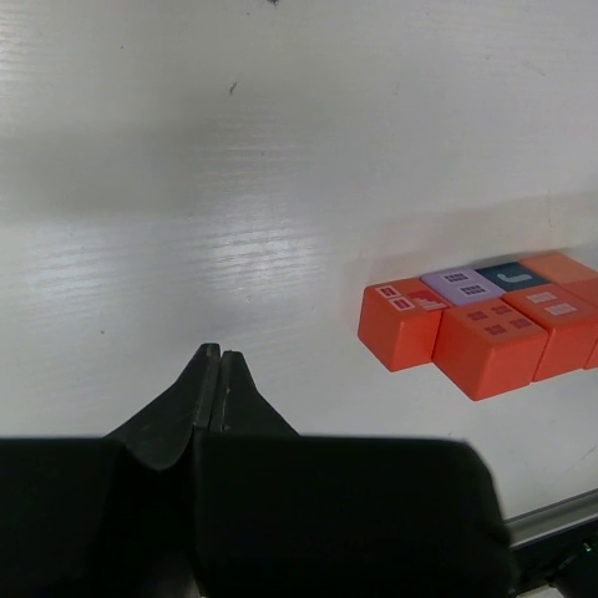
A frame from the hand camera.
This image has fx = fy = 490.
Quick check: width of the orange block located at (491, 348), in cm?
4.5 cm.
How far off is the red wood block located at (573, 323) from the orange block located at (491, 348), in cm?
4.1 cm.
